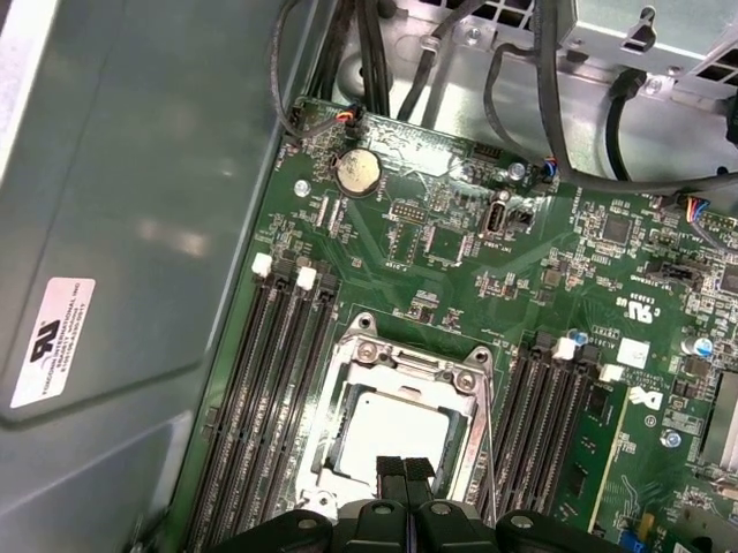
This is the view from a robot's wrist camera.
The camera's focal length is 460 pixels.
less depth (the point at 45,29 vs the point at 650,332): The point at 45,29
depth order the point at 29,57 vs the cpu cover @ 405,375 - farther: The cpu cover @ 405,375
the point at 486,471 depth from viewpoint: 21 centimeters
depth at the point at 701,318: 21 centimeters
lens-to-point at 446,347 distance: 21 centimeters
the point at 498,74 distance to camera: 23 centimeters
